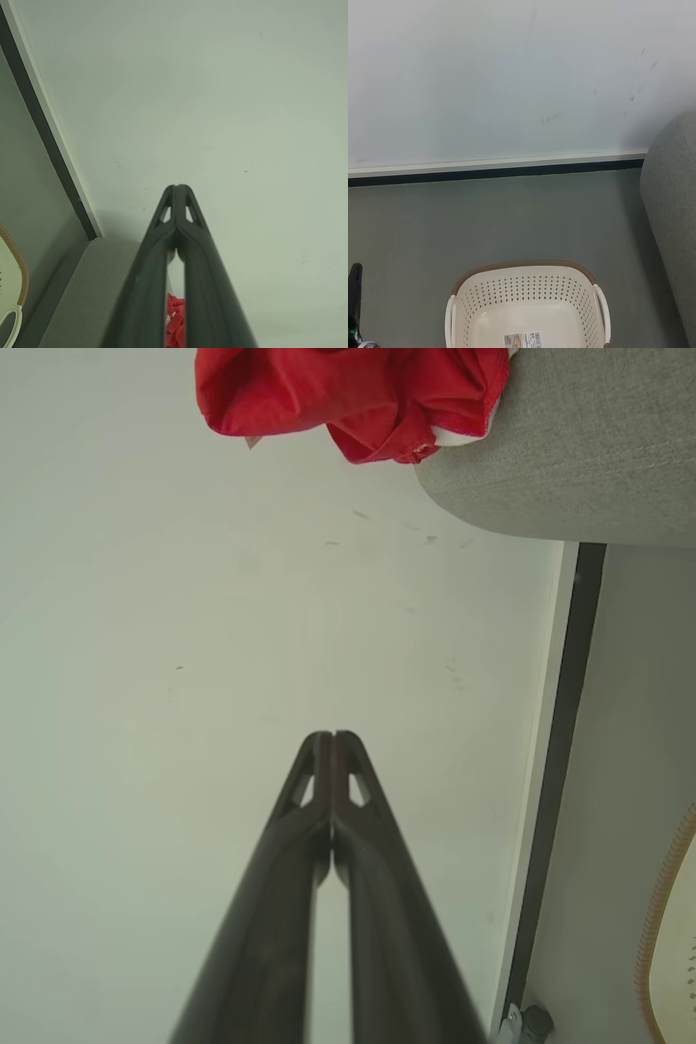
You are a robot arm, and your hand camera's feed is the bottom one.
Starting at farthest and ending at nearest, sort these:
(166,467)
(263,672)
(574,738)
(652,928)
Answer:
(574,738), (263,672), (166,467), (652,928)

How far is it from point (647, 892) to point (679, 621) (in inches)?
14.00

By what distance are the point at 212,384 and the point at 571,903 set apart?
846mm

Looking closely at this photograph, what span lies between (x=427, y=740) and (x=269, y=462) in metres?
0.433

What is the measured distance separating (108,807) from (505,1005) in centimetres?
85.4

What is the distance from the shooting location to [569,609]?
0.658 metres

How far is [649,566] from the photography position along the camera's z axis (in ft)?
1.888

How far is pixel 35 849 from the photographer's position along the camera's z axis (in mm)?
685

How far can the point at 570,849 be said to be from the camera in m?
0.755

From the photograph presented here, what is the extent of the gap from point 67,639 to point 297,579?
0.987ft

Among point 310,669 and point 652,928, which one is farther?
point 310,669

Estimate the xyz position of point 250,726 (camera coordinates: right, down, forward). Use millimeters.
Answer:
(-141, 44, 672)

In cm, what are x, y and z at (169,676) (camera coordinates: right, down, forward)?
(-24.1, -2.6, 63.0)

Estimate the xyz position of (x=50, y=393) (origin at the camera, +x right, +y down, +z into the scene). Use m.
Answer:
(-0.316, -0.322, 0.503)

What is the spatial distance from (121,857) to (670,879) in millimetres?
731

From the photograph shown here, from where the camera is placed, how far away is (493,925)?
0.881m

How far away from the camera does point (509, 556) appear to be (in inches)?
24.97

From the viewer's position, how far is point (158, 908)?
763 mm

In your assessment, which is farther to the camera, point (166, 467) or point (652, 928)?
point (166, 467)

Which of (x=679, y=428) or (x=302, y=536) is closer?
(x=679, y=428)

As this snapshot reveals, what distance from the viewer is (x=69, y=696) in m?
0.617

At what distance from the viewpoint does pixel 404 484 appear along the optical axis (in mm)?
587

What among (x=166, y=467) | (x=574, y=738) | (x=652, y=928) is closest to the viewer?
(x=652, y=928)
